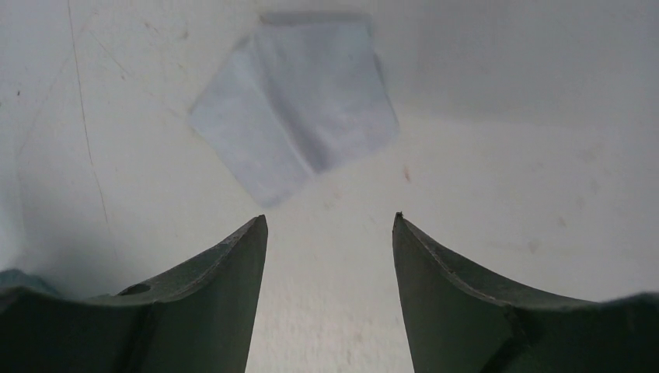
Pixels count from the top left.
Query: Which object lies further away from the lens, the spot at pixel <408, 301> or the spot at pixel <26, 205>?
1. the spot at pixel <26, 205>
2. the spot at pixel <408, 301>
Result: 1. the spot at pixel <26, 205>
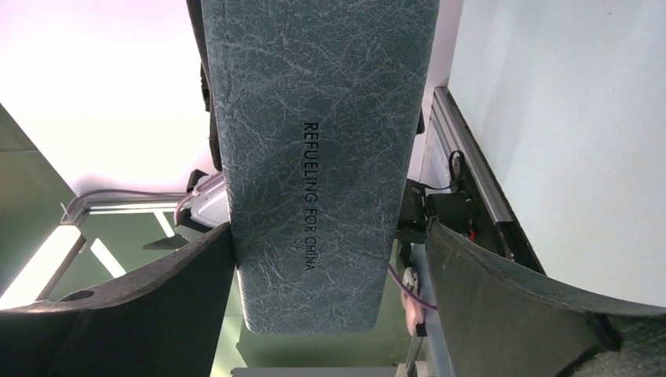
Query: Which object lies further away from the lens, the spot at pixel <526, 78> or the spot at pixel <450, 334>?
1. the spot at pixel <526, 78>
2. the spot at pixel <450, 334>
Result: 1. the spot at pixel <526, 78>
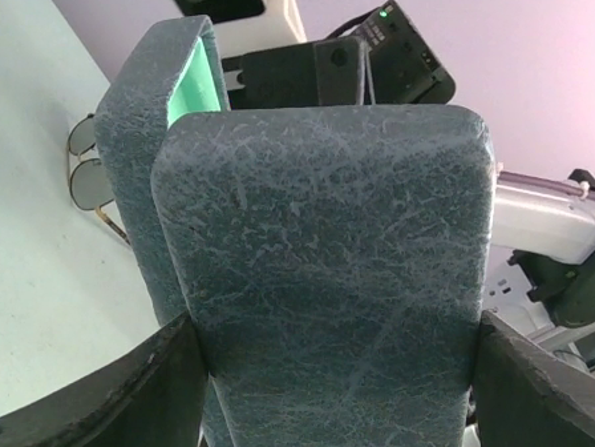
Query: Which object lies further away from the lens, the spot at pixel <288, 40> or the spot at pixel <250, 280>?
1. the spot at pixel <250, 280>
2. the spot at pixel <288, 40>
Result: 2. the spot at pixel <288, 40>
